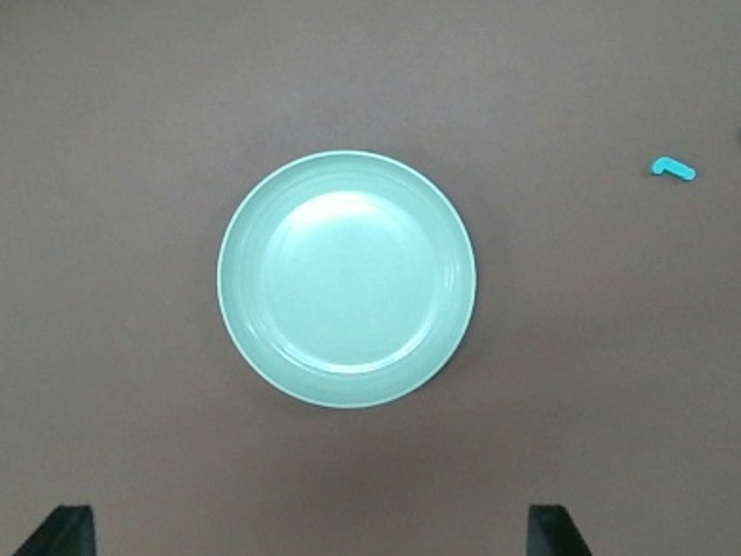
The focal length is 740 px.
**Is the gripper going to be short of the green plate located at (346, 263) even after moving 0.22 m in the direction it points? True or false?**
true

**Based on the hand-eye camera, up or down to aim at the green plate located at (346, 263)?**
up

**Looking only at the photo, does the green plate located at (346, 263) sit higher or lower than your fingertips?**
higher

